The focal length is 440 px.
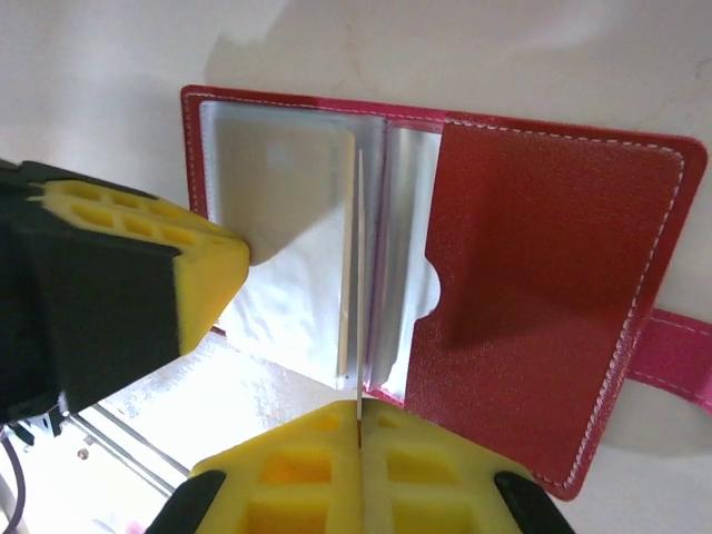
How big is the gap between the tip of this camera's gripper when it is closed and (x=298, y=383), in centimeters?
9.7

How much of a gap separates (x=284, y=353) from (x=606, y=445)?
11.0 centimetres

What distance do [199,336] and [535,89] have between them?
0.117 meters

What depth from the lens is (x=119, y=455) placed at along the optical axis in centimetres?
31.6

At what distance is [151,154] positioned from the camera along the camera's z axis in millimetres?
185

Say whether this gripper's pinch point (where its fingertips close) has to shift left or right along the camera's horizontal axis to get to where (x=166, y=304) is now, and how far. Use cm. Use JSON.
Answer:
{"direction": "left", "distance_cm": 5.4}

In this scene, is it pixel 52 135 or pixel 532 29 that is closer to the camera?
pixel 532 29

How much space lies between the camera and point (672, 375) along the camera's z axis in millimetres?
109

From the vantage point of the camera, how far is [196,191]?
0.172 meters

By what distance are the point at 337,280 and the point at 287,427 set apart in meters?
0.069

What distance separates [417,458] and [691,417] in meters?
0.087

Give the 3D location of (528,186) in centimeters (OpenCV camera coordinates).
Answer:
(4.3, -2.0, 10.8)

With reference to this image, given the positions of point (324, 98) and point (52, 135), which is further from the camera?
point (52, 135)

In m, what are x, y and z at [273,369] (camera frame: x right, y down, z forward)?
(-0.036, 0.045, 0.192)

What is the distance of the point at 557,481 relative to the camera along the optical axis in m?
0.127

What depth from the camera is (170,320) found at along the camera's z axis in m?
0.127

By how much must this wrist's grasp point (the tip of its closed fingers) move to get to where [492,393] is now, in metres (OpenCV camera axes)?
(0.040, 0.004, 0.036)

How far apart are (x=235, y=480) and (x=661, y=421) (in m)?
0.114

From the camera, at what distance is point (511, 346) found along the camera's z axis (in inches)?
4.82

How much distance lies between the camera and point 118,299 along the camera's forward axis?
0.115 metres

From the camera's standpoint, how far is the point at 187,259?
122mm

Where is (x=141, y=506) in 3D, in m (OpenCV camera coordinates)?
(-0.158, 0.179, 0.323)

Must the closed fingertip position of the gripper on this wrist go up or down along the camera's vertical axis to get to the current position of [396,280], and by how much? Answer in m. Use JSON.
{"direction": "up", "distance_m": 0.029}

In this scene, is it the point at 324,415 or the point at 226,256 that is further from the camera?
the point at 226,256

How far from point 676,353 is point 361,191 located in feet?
0.300

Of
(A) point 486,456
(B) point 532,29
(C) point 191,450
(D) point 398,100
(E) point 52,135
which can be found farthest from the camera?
(C) point 191,450

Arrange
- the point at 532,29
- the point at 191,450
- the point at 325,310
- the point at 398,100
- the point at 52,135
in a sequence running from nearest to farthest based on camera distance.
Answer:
the point at 532,29, the point at 398,100, the point at 325,310, the point at 52,135, the point at 191,450
